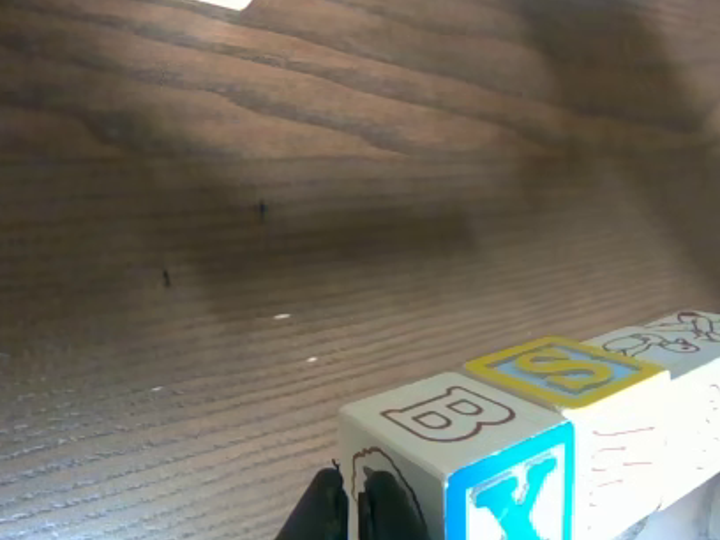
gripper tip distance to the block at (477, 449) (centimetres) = 2.3
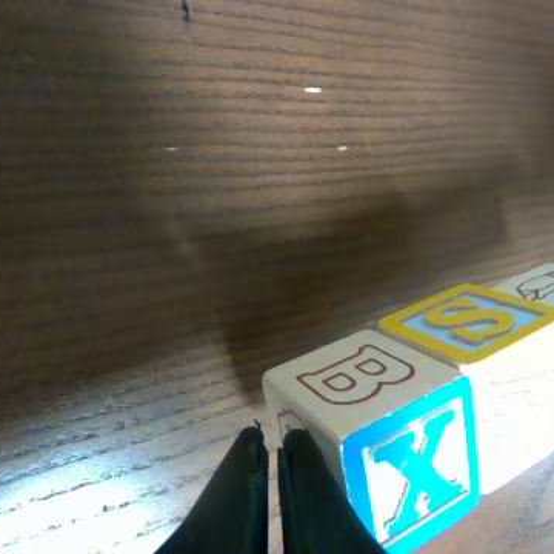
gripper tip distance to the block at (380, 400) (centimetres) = 2.4
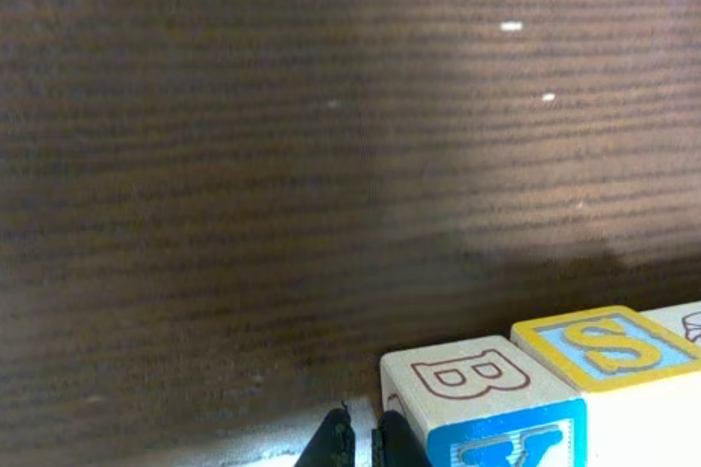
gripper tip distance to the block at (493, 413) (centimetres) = 2.7
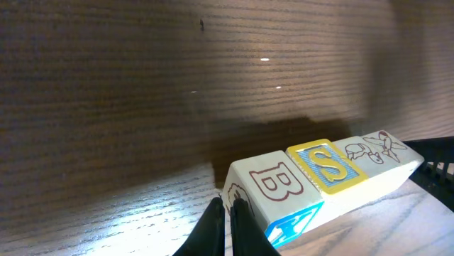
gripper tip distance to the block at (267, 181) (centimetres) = 2.1
